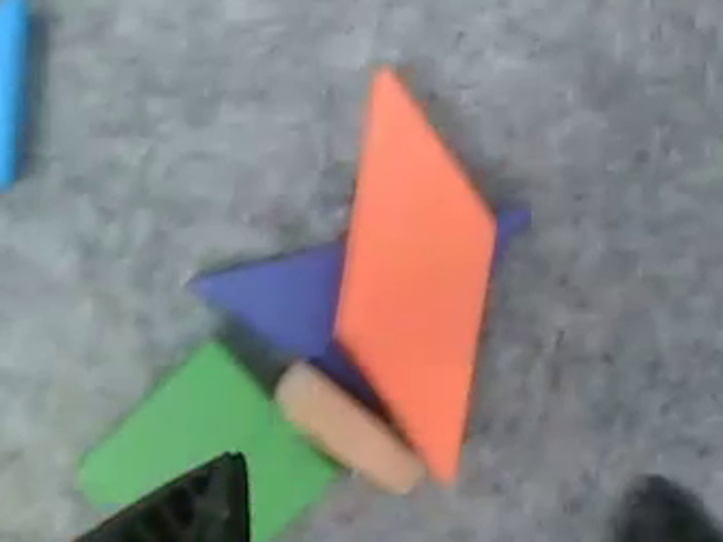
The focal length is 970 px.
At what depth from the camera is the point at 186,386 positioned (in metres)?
0.178

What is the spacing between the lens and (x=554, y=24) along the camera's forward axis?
0.201m

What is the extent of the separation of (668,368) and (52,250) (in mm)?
129

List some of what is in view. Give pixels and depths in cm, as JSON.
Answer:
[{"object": "green square", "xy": [166, 444], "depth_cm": 17.7}]

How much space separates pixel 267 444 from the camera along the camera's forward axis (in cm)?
18.1

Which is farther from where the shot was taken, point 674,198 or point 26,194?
point 674,198

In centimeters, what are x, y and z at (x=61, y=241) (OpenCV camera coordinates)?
(-5.7, -0.6, 18.3)

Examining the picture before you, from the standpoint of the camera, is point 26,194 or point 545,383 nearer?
point 26,194

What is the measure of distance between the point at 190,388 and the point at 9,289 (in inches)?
1.55

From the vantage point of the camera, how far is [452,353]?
7.07 inches

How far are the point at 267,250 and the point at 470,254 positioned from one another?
0.040 m

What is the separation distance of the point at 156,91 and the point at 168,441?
0.219ft

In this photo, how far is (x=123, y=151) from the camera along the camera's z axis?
18.5cm

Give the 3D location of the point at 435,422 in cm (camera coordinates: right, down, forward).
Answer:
(1.4, 2.8, 17.9)

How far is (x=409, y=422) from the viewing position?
0.178 m

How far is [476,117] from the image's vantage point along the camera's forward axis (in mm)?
198

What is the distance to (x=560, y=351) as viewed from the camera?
0.203 metres
